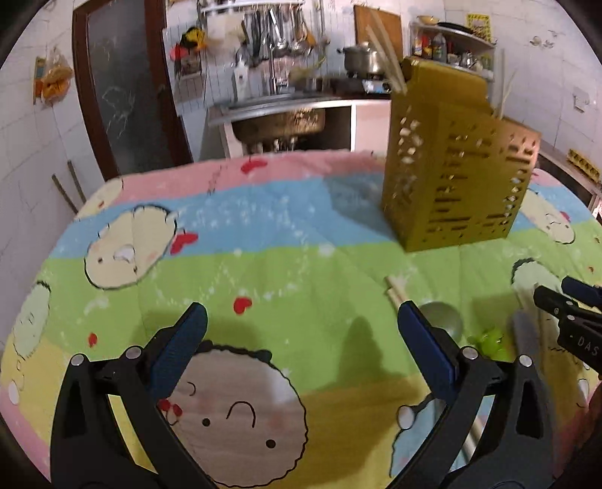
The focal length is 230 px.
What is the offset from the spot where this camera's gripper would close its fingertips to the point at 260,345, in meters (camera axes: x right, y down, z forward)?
(-0.026, 0.034, 0.008)

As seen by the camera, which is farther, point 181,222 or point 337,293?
point 181,222

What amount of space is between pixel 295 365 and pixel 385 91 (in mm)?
1231

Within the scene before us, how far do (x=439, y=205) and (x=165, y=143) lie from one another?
152.2 centimetres

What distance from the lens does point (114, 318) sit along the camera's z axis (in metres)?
0.145

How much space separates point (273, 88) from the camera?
1163 mm

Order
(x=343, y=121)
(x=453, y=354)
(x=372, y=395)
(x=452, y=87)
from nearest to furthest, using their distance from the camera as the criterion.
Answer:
(x=453, y=354), (x=372, y=395), (x=452, y=87), (x=343, y=121)

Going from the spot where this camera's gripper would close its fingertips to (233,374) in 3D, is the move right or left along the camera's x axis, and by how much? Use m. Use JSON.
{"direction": "left", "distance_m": 0.042}

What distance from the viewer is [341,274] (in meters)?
0.177

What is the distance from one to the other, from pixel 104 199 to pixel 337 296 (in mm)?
422

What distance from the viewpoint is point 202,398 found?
0.109 metres

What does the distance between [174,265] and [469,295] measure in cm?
25.8

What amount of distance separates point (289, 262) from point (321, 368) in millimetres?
88

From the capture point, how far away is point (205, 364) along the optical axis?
0.127 meters

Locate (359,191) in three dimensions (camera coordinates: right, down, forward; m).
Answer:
(0.066, -0.055, 0.257)

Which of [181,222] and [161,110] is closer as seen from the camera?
[181,222]

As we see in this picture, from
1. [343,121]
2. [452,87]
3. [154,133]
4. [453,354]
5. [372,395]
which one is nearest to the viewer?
[453,354]

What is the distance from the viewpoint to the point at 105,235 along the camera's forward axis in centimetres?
22.8

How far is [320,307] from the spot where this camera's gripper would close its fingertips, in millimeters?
32

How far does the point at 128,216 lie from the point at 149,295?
0.164 m

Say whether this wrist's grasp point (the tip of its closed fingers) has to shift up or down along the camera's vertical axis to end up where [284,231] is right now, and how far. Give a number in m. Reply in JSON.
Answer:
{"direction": "up", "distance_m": 0.042}

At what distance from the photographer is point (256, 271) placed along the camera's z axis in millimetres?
183

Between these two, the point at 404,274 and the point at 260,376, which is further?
the point at 404,274

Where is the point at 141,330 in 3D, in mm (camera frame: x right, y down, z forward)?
(-125, 72, 141)

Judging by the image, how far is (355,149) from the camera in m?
1.101

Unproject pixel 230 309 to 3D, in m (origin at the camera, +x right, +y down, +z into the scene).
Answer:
(-0.051, 0.051, 0.159)

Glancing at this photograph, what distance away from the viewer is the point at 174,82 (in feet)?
3.185
